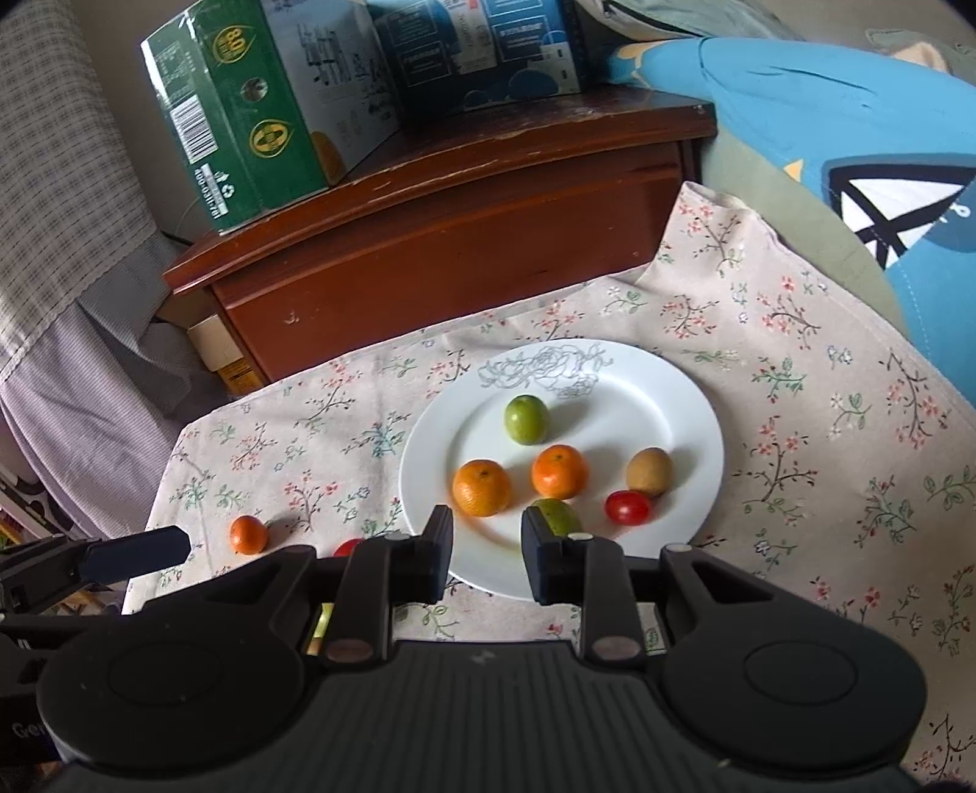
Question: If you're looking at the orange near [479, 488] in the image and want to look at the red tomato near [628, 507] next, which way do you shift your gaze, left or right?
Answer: right

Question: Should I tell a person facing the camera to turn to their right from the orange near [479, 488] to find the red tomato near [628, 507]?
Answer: no

